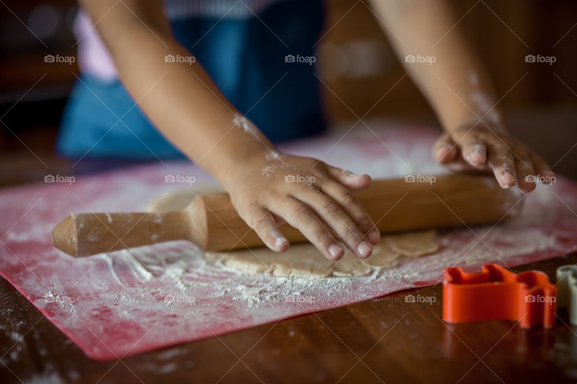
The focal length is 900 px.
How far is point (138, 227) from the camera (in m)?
0.640
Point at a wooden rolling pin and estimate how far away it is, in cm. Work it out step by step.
Position in the image: (229, 228)
Opposite edges: (52, 239), (517, 195)
Apparent size = √((517 - 52)² + (239 - 195)²) = 467 px
True size ≈ 34.0 cm
Depth = focal length × true size / apparent size = 900 × 34.0 / 467 = 65.5 cm
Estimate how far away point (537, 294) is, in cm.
54.0
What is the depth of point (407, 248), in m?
0.661
